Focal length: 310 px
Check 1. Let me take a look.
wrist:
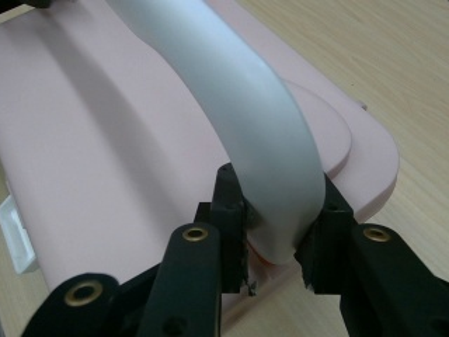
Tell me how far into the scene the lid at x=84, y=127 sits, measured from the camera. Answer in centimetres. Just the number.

15.4

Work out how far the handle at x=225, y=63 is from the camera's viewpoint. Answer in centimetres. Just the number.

6.4

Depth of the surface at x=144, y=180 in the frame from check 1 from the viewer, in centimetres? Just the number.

12.7

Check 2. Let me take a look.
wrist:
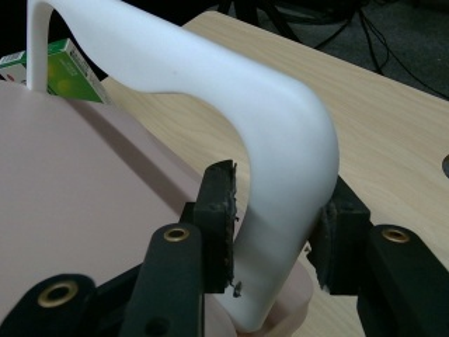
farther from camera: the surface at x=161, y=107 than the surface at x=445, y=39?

Nope.

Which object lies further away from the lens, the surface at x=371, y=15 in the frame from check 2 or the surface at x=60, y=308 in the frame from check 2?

surface at x=371, y=15 in the frame from check 2

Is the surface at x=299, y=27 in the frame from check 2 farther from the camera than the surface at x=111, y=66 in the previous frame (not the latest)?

Yep.

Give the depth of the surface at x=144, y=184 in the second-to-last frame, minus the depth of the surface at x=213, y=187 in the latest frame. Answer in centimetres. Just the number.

3.9

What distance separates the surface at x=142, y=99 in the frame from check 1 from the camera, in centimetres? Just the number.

16.3

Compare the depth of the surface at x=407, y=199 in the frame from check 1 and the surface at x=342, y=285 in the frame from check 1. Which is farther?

surface at x=407, y=199 in the frame from check 1

